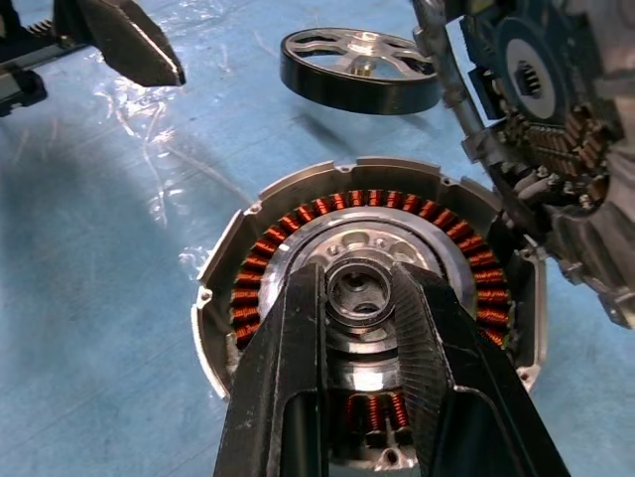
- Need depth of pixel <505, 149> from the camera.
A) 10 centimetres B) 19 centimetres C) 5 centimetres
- A
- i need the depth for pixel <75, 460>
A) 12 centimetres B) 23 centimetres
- A
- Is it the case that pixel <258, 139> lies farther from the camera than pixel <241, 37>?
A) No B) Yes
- A
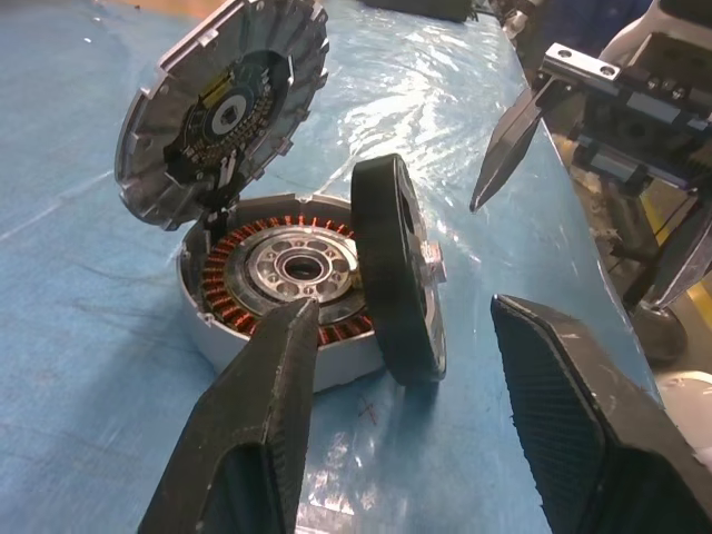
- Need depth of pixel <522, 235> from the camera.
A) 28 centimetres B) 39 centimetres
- A
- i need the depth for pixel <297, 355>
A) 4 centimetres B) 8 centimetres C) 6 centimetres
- B
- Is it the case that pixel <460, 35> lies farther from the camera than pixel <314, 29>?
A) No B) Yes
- B
